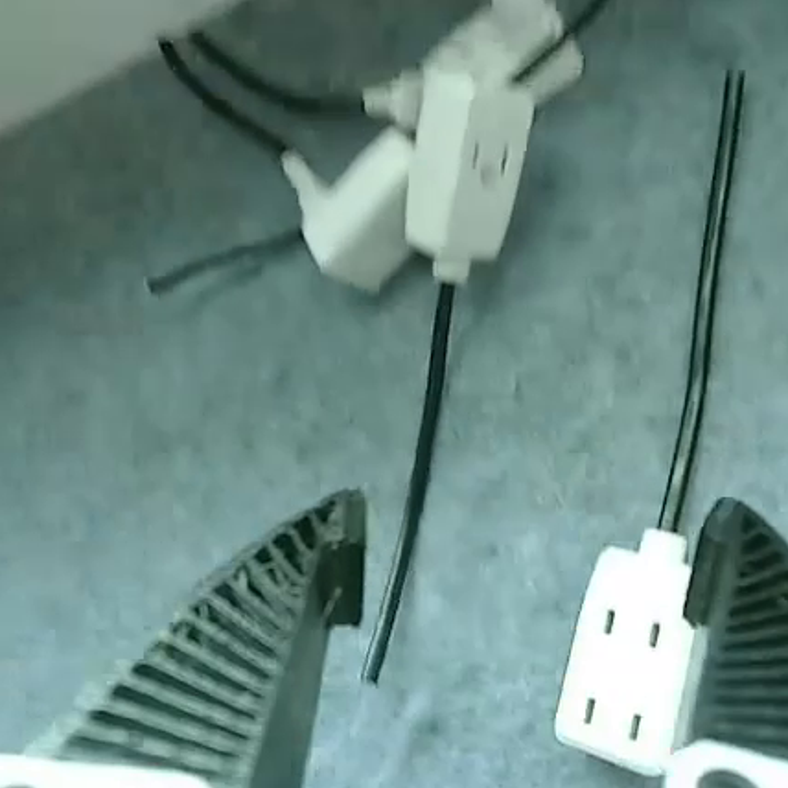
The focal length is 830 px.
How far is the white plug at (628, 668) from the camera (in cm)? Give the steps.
Real size ≈ 5.8 cm
Opposite edges: (609, 761), (658, 530)
Size in the image = sqrt((658 - 609)^2 + (761 - 530)^2) = 236 px
Depth = focal length * real size / size in the image = 830 * 5.8 / 236 = 20.4 cm
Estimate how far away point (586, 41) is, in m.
0.29
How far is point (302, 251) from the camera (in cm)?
34.2
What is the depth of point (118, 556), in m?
0.35
